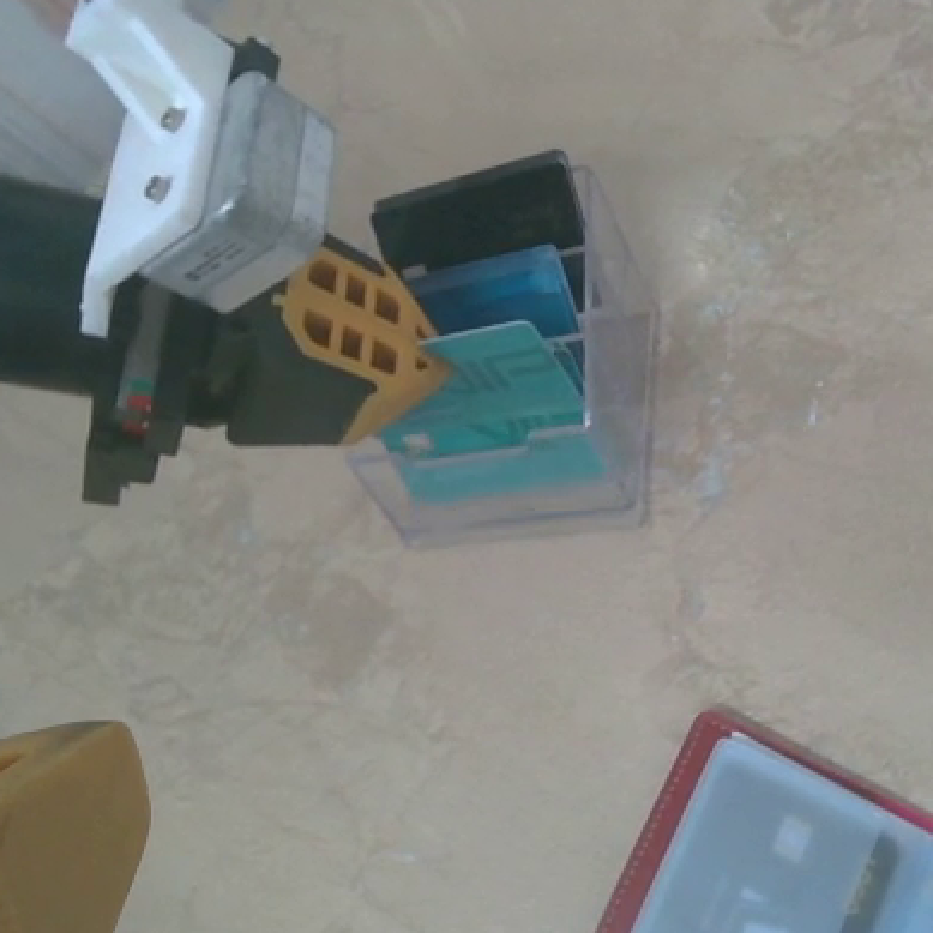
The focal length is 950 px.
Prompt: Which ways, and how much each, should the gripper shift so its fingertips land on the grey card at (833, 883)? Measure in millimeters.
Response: 60 to the right, 152 down, 104 forward

